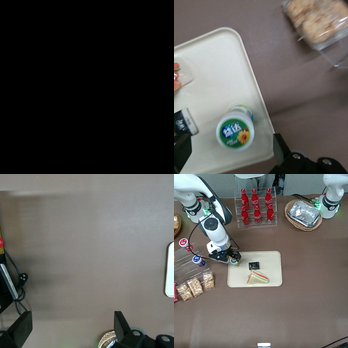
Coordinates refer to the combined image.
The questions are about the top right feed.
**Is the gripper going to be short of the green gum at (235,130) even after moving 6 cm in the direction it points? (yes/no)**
No.

